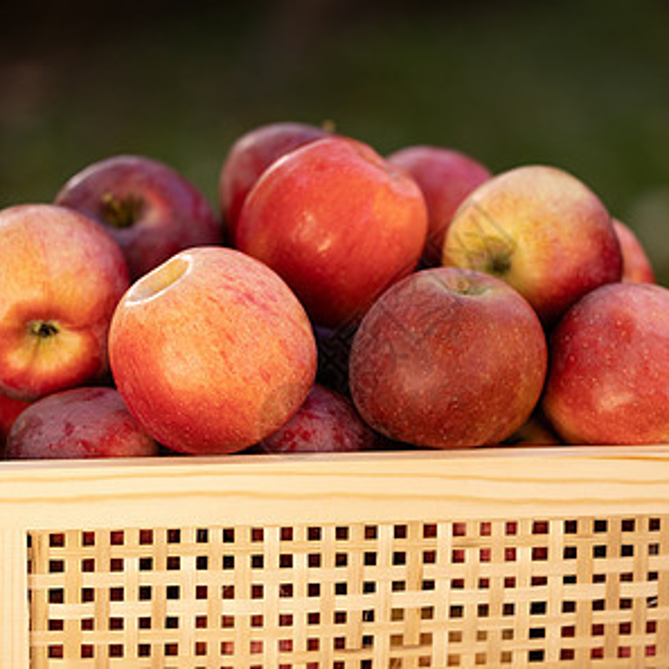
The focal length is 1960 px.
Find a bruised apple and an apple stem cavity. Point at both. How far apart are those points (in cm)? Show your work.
Bruised apple: pixel (212, 352), depth ≈ 69.9 cm
Apple stem cavity: pixel (158, 280), depth ≈ 71.6 cm
Offset in the image plane ≈ 3.4 cm
Depth offset = 71.6 − 69.9 = 1.7 cm
Distance = √(offset in the image plane² + depth offset²) = √(3.4² + 1.7²) = 3.8 cm
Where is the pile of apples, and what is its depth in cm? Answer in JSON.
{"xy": [323, 311], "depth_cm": 79.4}
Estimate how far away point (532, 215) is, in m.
0.798
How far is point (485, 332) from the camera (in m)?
0.707
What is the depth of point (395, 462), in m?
0.687
